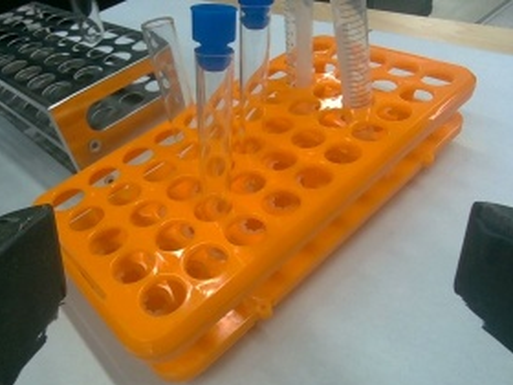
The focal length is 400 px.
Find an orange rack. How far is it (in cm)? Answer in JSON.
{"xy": [180, 277], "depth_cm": 16.1}
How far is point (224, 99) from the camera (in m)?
0.158
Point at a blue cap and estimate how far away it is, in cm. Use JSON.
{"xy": [207, 35], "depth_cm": 13.8}
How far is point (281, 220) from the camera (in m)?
0.174
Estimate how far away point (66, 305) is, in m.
0.222
